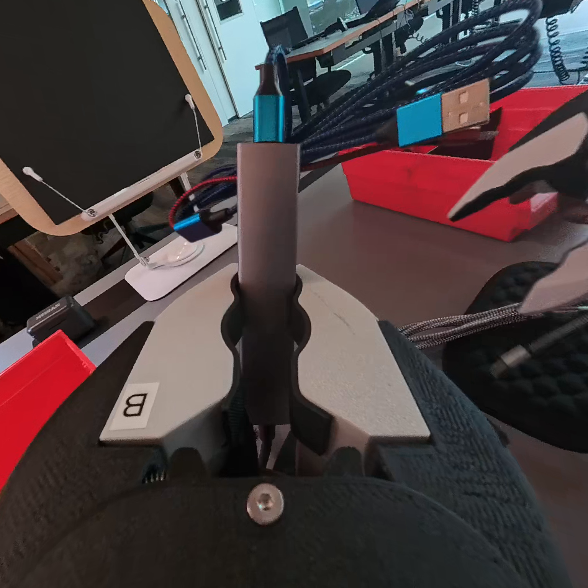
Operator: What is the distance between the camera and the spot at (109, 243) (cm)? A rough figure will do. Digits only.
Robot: 257
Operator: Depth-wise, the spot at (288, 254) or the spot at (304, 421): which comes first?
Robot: spot at (304, 421)
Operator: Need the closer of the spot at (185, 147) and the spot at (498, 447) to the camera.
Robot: spot at (498, 447)
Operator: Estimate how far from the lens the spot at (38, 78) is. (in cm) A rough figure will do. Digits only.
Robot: 38
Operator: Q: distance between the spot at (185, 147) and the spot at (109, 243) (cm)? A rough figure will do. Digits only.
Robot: 255
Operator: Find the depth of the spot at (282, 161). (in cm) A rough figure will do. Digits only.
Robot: 10
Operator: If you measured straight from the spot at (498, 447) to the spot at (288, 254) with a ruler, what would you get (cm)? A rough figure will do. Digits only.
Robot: 8
